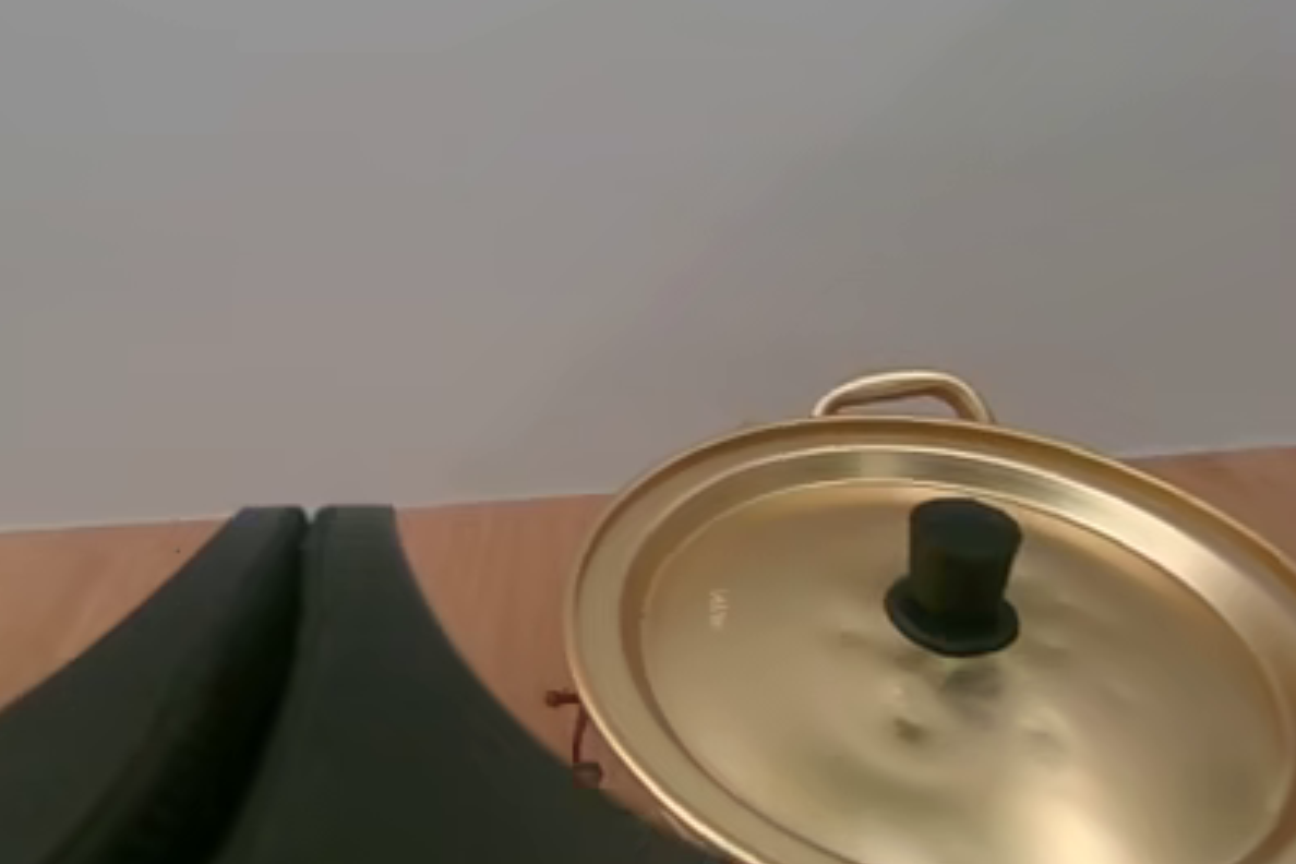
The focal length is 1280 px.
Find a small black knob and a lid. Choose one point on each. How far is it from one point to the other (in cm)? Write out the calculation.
Small black knob: pixel (947, 603), depth ~ 26.6 cm
Lid: pixel (999, 702), depth ~ 25.5 cm
Gap in the image plane ~ 1.8 cm
Depth gap = 26.6 - 25.5 = 1.1 cm
Straight-line distance = sqrt(gap in the image plane**2 + depth gap**2) = sqrt(1.8**2 + 1.1**2) = 2.1 cm
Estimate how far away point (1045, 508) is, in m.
0.326
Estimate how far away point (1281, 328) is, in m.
0.447
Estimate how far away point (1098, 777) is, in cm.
23.9
